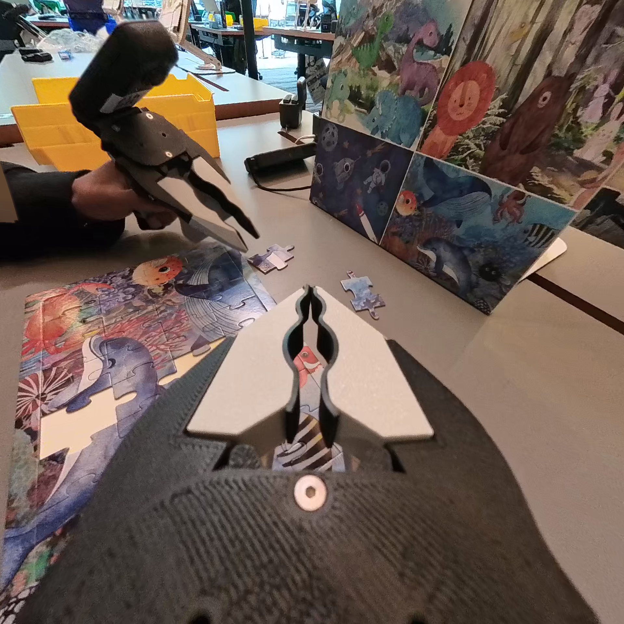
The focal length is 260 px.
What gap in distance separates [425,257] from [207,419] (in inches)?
11.72

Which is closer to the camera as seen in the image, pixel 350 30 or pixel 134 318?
pixel 134 318

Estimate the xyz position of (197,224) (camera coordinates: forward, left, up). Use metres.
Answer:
(0.265, 0.116, 0.088)

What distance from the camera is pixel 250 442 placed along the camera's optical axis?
0.065 metres

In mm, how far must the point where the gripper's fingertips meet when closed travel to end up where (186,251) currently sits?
242

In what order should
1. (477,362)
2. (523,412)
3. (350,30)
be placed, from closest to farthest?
(523,412)
(477,362)
(350,30)

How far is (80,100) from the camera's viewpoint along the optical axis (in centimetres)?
22.2

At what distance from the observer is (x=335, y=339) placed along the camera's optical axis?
9.5 centimetres

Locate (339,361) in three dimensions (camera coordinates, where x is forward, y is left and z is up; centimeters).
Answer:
(8.5, -0.9, -1.6)

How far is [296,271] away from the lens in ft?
1.013

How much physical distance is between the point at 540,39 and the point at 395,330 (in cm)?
23.4

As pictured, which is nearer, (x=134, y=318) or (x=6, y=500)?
(x=6, y=500)

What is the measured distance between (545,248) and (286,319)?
240 mm

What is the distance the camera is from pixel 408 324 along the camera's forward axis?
0.262 meters

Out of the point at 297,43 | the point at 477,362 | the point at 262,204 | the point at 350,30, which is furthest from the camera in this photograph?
the point at 297,43

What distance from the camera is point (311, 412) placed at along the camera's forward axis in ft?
0.656

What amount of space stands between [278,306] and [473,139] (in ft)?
0.811

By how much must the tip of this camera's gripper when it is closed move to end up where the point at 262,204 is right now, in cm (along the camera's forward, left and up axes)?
(25.7, 7.7, 15.4)

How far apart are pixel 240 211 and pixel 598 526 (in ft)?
1.243

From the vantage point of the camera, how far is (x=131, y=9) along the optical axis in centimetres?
355.2

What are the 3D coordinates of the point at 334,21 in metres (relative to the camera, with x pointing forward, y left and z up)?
(1.978, -0.173, 2.196)

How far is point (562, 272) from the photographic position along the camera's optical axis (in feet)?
1.057

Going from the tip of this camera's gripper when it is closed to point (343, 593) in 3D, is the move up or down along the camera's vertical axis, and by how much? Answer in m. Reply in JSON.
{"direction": "down", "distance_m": 0.056}

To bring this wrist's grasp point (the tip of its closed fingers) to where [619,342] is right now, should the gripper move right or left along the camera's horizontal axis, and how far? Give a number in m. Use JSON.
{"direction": "right", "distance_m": 0.299}

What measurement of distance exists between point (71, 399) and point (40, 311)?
120 mm

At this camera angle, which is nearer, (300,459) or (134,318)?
(300,459)

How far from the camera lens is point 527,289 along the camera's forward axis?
0.299 meters
